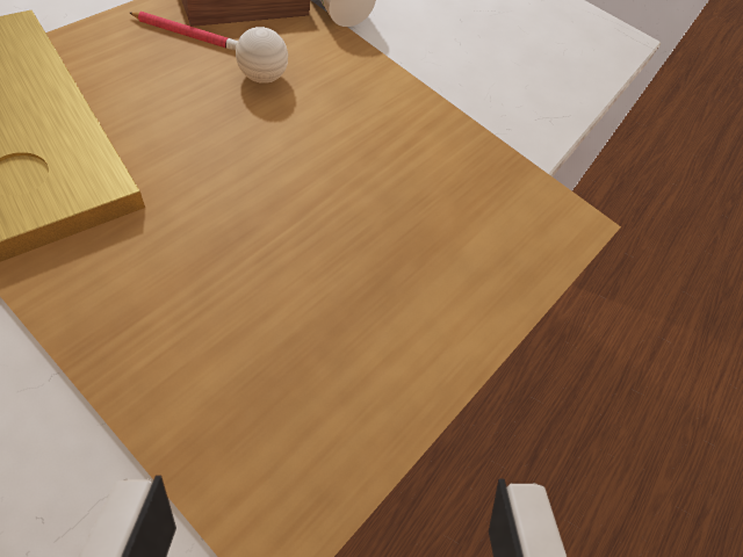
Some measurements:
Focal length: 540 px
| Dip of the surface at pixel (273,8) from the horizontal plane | 90° |
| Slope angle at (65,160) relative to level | 0° |
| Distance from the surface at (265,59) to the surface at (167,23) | 11.1 cm |
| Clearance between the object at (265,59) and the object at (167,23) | 1.9 cm |
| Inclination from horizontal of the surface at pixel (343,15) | 90° |
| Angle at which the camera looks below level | 58° |
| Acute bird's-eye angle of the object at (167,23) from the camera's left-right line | 15° |
